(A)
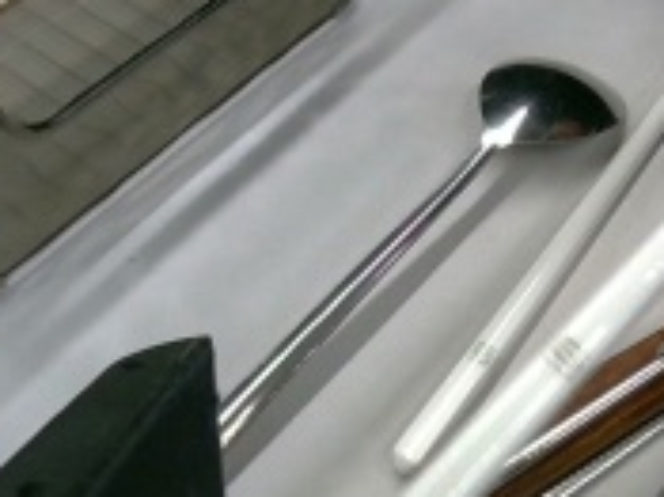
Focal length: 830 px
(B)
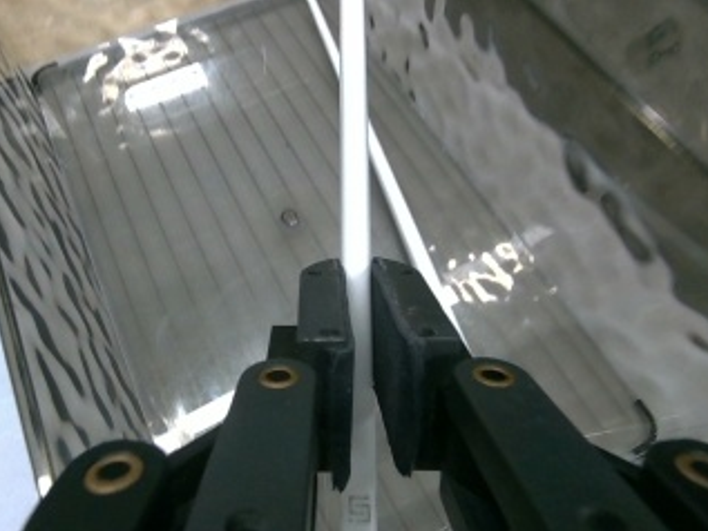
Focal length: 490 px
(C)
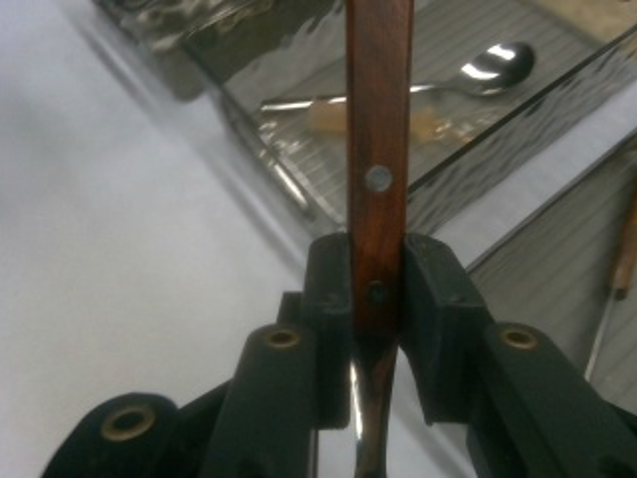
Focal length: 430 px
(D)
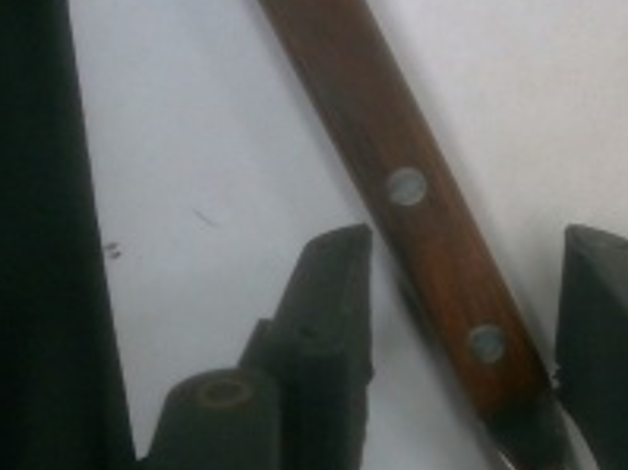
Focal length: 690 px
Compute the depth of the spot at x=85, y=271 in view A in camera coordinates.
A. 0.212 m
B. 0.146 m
A.
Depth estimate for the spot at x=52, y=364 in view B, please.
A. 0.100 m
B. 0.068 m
A.
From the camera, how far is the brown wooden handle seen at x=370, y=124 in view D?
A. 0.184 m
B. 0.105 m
B.
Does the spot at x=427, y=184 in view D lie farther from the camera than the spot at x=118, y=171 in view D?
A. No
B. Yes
A.
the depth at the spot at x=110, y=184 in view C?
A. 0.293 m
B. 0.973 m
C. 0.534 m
A.
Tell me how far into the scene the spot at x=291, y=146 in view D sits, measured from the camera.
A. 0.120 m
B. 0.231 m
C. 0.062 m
A.
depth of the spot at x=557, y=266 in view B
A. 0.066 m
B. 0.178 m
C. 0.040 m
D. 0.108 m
B.
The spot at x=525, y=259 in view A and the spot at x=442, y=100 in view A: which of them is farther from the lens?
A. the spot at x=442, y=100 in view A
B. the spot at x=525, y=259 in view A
A.
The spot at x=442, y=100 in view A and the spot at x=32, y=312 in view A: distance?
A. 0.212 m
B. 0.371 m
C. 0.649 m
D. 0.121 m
D.
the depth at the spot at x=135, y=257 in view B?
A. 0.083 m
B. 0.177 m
B.
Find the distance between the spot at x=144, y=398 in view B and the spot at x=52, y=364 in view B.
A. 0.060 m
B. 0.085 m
A.
